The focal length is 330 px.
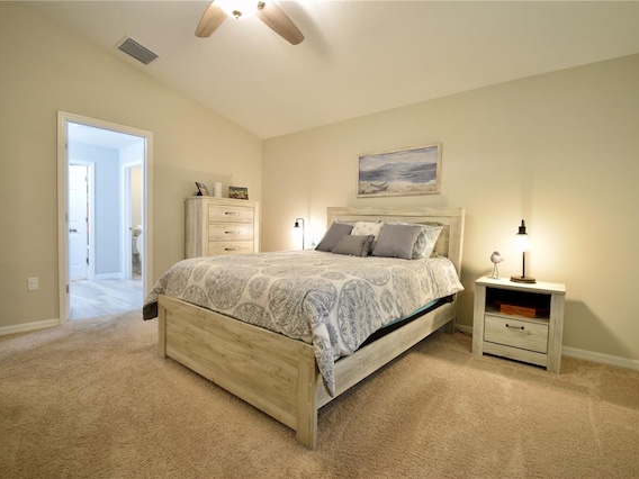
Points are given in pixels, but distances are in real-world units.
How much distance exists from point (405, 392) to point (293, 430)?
2.52 feet

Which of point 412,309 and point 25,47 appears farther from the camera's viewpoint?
point 25,47

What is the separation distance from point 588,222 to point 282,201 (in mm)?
3518

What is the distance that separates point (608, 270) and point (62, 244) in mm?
4819

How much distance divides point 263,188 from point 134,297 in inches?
93.1

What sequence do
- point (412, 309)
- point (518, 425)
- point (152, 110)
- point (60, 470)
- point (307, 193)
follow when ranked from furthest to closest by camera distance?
1. point (307, 193)
2. point (152, 110)
3. point (412, 309)
4. point (518, 425)
5. point (60, 470)

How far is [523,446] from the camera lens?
1.55 metres

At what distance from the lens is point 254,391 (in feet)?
5.88

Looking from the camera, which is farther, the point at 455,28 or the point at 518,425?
the point at 455,28

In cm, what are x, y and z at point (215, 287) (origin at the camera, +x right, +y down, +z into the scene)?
(-65, 30, 206)

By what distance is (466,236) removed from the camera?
10.4ft

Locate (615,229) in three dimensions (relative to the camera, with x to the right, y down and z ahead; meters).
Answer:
(2.26, -0.07, 2.47)

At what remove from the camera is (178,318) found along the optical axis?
2307 millimetres

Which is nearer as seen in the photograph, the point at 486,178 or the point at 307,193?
the point at 486,178

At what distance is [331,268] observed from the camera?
2.11 metres

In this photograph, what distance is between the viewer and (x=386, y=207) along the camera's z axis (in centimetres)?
370

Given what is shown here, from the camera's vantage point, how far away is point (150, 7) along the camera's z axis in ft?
8.94

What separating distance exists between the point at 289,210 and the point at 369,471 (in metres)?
3.69

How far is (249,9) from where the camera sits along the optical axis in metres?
2.10

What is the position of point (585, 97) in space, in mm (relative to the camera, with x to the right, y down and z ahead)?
(2105, -1126, 2569)

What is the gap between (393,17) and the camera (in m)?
2.42

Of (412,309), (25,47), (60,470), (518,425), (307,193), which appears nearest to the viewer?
(60,470)

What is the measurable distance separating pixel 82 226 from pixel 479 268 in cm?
629
